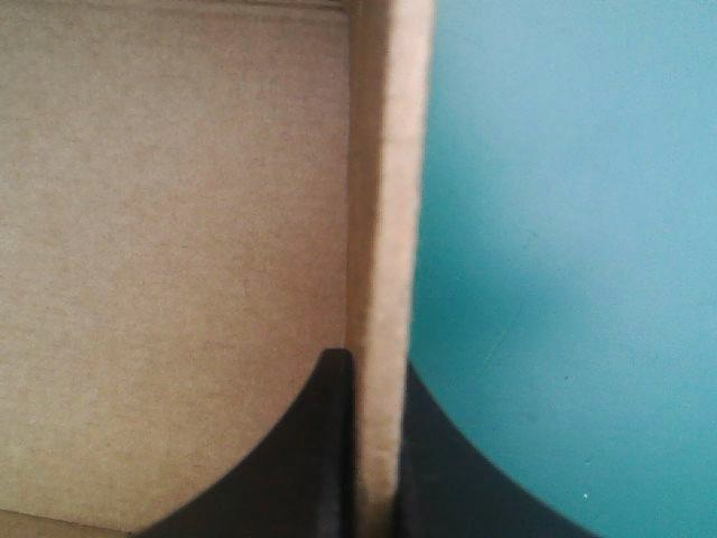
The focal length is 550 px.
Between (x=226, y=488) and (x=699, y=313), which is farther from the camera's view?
(x=699, y=313)

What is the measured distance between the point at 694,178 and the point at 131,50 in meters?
0.16

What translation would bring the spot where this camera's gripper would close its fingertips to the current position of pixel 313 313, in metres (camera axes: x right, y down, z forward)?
(-0.015, -0.011, 0.043)

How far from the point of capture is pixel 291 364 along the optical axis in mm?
168

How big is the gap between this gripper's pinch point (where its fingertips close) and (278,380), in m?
0.05

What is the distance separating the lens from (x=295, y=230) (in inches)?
6.36

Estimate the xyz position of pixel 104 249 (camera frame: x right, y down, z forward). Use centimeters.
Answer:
(-7.5, 0.2, 16.6)

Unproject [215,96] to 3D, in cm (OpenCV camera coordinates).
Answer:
(-4.0, -4.1, 15.7)

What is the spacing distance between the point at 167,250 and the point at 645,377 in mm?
146

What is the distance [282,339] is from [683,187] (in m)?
0.12

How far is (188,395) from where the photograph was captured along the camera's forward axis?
6.75 inches

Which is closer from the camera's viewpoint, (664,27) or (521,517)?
(521,517)

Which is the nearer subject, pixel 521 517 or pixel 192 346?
pixel 521 517

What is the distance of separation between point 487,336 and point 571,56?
0.274 feet

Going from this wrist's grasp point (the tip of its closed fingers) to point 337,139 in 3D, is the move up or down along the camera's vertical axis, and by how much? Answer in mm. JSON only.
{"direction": "up", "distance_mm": 62}

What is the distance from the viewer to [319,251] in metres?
0.16

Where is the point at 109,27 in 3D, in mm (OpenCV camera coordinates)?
(-69, -60, 156)

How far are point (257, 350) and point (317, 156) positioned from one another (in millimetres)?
61

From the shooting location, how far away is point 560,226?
0.16m

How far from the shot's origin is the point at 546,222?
0.530 ft

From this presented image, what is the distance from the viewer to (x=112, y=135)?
16.0cm

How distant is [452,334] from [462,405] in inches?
0.88

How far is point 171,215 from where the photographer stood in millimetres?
163

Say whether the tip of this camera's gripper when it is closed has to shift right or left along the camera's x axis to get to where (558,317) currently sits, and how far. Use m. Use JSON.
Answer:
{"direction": "right", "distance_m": 0.058}

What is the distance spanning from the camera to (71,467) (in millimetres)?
181
